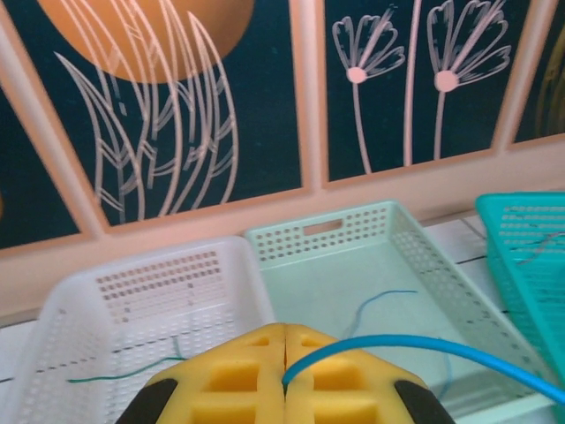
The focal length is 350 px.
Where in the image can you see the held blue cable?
(415, 345)

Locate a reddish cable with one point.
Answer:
(538,250)

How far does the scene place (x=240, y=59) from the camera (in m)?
0.443

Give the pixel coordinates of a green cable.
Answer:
(124, 376)

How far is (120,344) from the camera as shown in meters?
0.485

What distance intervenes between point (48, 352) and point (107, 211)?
0.202m

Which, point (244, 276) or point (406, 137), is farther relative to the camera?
point (406, 137)

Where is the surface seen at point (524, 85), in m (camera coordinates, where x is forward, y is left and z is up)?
(0.561, -0.396, 0.209)

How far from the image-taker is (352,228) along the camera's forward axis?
57.5 cm

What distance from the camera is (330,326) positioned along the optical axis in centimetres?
47.9

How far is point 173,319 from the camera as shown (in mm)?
512

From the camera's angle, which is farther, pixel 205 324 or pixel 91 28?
pixel 205 324

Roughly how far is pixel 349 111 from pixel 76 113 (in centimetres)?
36.7

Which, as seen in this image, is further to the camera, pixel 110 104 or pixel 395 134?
pixel 395 134

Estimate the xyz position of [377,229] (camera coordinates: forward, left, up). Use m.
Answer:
(0.586, -0.162, -0.026)

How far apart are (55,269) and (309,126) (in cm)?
45.6

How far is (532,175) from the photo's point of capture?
67.8 centimetres

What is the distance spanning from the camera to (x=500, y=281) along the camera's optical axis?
474 millimetres

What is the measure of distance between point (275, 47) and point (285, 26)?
0.089 feet

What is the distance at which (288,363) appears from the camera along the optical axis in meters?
0.070
